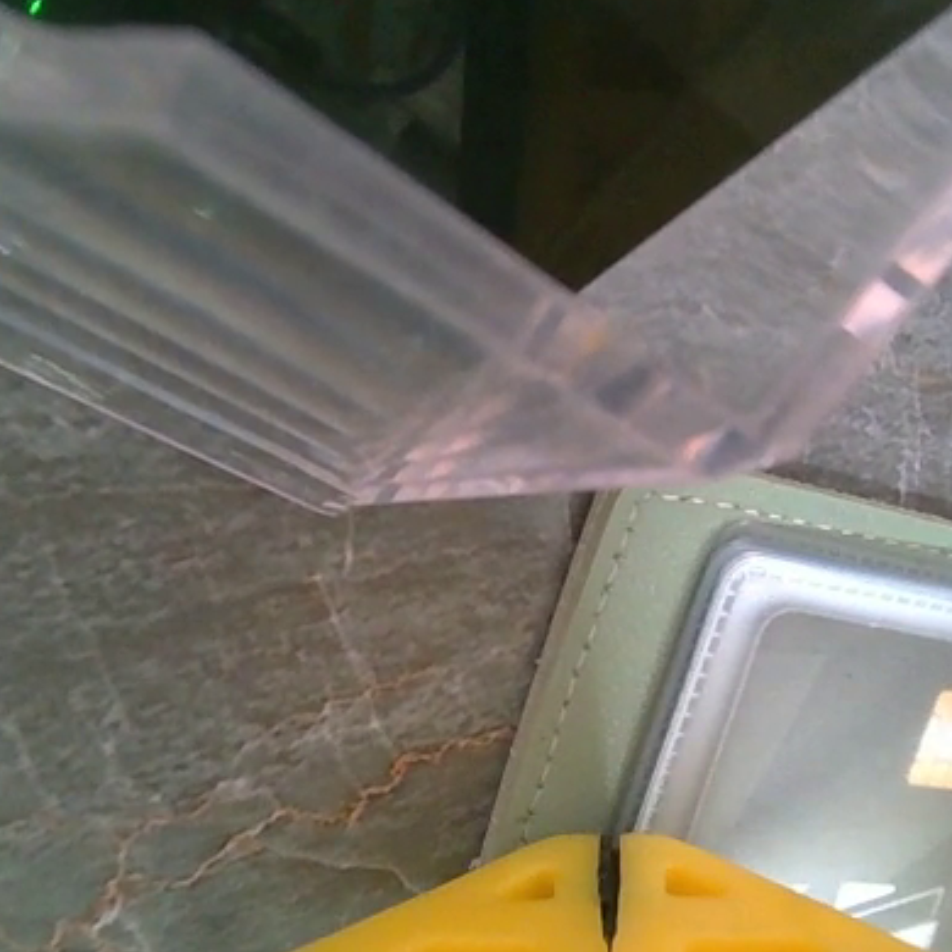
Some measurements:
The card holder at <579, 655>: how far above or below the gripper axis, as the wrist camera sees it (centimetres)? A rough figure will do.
up by 2
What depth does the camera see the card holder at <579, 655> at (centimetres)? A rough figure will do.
9
